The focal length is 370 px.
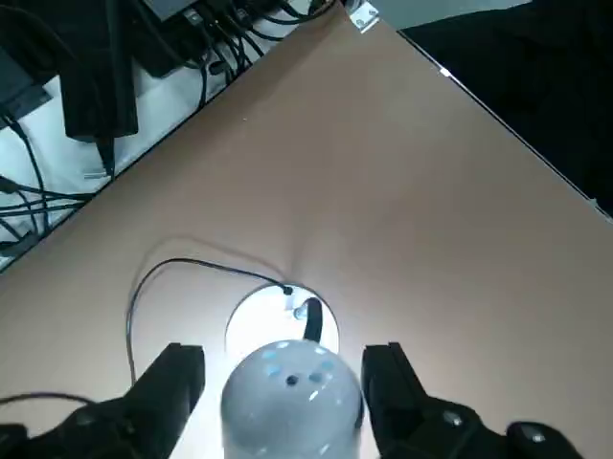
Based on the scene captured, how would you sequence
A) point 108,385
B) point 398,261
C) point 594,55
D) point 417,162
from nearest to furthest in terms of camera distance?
point 108,385
point 398,261
point 417,162
point 594,55

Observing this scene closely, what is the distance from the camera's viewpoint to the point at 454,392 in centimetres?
47.4

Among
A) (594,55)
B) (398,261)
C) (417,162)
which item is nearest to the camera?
(398,261)

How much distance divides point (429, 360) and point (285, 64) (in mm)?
465

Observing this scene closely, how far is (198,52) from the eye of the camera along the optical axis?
506 millimetres

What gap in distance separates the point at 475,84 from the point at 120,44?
0.729m

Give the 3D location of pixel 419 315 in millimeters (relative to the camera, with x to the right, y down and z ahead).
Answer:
(145, 109, 491)

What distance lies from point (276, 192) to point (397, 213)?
0.558ft

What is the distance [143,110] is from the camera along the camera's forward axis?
511mm

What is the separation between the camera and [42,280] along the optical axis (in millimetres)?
443

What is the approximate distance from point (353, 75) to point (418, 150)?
15.1 cm

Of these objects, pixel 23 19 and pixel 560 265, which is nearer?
pixel 23 19

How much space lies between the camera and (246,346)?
1.487 ft

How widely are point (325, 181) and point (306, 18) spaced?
239 mm

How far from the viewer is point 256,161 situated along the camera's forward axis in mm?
511

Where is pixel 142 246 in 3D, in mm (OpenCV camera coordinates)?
(-211, 16, 467)

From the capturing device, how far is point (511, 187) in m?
0.550

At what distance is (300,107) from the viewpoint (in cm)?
53.7

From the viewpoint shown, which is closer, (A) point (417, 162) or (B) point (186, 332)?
(B) point (186, 332)

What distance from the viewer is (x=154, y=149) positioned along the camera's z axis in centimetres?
49.7

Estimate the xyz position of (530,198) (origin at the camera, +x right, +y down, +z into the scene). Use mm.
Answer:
(330, -53, 550)

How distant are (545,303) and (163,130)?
586mm

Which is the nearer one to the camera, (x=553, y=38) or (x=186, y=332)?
(x=186, y=332)
